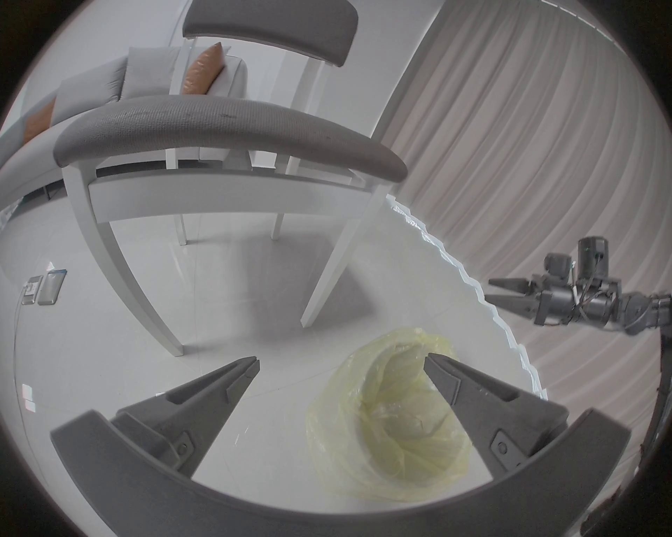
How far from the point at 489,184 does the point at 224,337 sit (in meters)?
1.617

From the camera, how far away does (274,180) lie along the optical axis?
159 mm

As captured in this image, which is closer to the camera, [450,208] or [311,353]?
[311,353]

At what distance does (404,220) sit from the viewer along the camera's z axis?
1.414 meters

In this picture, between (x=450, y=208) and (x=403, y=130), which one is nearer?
(x=450, y=208)

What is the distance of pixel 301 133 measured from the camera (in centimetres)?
11.7

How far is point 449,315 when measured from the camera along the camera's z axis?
775 mm

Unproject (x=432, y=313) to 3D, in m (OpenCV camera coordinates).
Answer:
(0.424, 0.190, 0.732)

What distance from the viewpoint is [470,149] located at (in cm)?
97.9

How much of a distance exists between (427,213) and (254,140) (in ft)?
5.099

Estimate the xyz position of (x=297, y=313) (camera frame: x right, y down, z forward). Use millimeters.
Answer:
(-112, 124, 504)

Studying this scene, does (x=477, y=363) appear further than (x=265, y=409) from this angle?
Yes

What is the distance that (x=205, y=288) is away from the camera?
0.438 m

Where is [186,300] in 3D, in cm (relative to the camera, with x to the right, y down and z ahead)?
(-39.7, 7.9, 39.3)

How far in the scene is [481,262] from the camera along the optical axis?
1033mm

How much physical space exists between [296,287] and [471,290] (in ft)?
3.837

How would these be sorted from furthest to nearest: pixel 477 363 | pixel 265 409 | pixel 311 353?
pixel 477 363 > pixel 311 353 > pixel 265 409

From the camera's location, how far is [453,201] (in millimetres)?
1137

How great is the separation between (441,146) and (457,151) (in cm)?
16.4

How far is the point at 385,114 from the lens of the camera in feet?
4.869

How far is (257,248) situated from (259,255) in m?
0.040

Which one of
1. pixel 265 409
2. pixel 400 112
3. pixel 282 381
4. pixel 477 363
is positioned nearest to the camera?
pixel 265 409

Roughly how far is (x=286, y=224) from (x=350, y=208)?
0.596 meters
